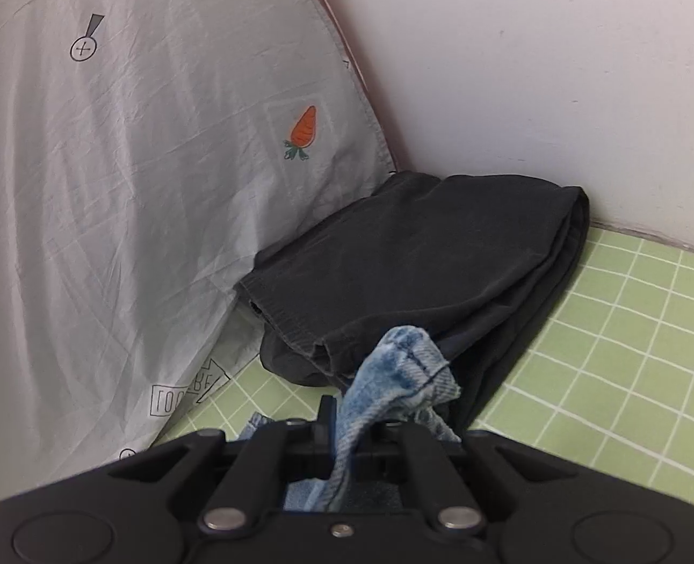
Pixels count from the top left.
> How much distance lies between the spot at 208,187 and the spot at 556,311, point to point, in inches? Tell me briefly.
They're about 14.0 in apart.
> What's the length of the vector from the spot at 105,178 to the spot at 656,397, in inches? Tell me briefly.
~20.1 in
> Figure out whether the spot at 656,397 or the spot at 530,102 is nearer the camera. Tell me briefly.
Going with the spot at 656,397.
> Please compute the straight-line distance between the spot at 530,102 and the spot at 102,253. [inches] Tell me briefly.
Close to 17.8 in.
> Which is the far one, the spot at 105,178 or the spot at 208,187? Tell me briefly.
Looks like the spot at 208,187.
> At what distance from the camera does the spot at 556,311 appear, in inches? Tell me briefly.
Around 12.6 in.
